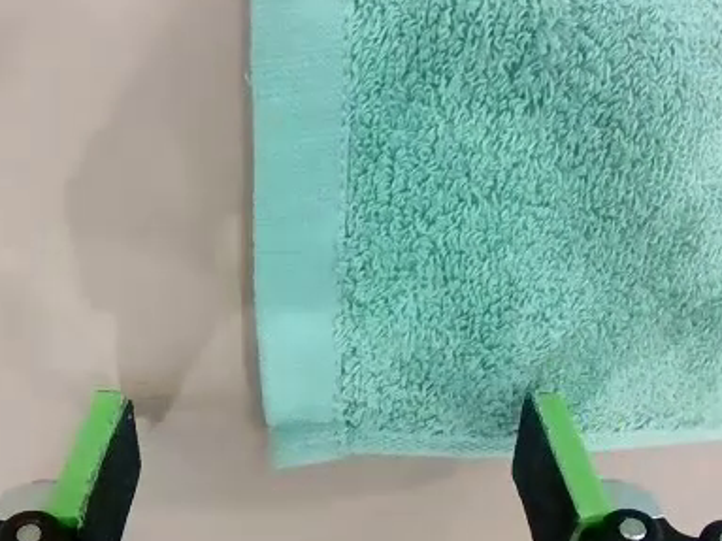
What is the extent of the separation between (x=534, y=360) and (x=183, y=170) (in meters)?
0.085

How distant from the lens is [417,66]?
0.387ft

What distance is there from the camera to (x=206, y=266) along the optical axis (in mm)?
134

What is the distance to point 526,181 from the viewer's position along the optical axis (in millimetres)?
129

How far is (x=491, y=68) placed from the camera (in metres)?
0.119

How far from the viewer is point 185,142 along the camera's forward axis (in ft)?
0.399

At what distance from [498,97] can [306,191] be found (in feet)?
0.131

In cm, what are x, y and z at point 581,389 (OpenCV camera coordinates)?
(5.2, 2.8, 15.3)

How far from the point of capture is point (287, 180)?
126mm

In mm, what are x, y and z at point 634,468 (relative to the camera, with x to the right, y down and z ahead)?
(73, 53, 167)

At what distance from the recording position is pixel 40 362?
14.2 centimetres

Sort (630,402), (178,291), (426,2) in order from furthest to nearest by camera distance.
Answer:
(630,402), (178,291), (426,2)

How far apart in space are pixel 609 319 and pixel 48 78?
12.7 centimetres

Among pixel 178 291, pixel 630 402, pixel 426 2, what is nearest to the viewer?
pixel 426 2

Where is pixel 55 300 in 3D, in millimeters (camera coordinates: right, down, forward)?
(-65, 7, 135)

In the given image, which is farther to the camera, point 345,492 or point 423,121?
point 345,492

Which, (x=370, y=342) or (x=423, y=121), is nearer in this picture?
(x=423, y=121)

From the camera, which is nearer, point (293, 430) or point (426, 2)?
point (426, 2)

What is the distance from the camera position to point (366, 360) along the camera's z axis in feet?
0.478

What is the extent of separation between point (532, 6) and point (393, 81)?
0.029 metres

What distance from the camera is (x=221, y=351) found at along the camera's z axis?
5.63 inches

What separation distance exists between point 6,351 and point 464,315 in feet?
0.336

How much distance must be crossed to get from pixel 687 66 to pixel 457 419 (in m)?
0.091
